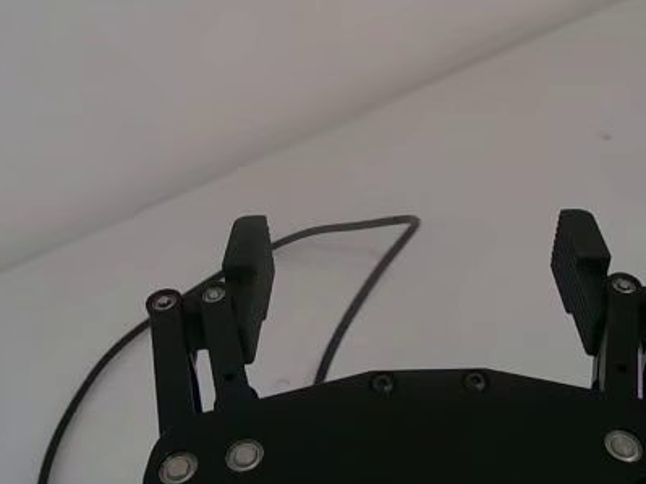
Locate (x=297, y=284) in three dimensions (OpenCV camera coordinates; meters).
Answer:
(-0.015, 0.026, 0.404)

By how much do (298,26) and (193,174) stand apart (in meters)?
0.138

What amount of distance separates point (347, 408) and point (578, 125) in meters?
0.398

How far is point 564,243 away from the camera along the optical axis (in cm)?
16.2

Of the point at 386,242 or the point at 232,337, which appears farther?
the point at 386,242

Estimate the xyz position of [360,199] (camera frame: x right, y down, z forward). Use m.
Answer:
(0.027, -0.030, 0.449)

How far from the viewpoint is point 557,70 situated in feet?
1.664

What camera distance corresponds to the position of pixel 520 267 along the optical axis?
36.5 cm

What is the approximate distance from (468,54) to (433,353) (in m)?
0.315

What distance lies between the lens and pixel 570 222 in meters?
0.162

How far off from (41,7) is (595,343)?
0.398 meters

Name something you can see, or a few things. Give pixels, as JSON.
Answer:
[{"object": "cable", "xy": [366, 287]}]

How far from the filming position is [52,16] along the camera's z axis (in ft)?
1.363

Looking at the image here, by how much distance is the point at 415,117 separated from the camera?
1.669 ft

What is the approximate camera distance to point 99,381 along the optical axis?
0.400 m

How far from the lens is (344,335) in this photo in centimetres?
36.5

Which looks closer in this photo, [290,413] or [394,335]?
[290,413]

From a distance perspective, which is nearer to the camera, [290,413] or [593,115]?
[290,413]
